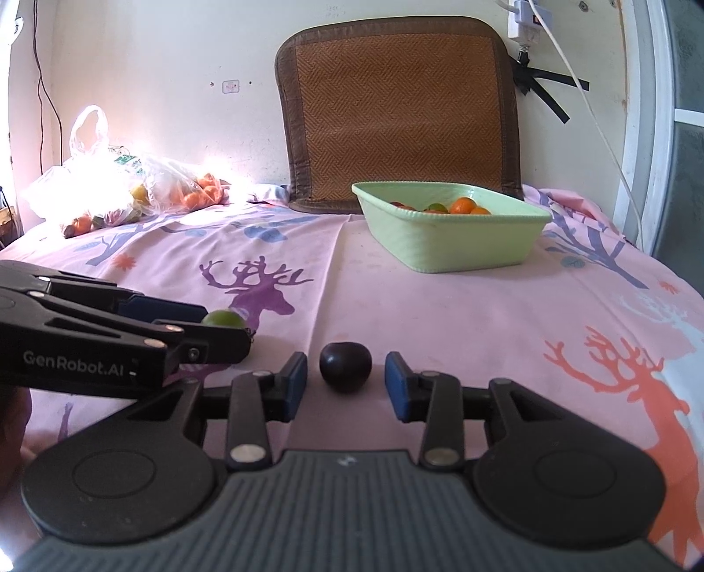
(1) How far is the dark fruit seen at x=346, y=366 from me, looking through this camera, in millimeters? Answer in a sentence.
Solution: The z-distance from the camera to the dark fruit seen at x=346, y=366 is 138 millimeters.
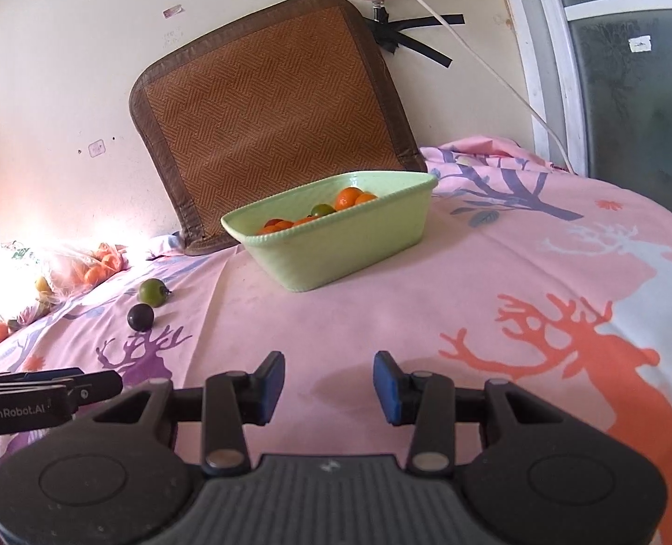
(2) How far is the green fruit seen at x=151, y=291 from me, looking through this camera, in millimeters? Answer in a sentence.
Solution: The z-distance from the camera to the green fruit seen at x=151, y=291 is 302 millimeters.
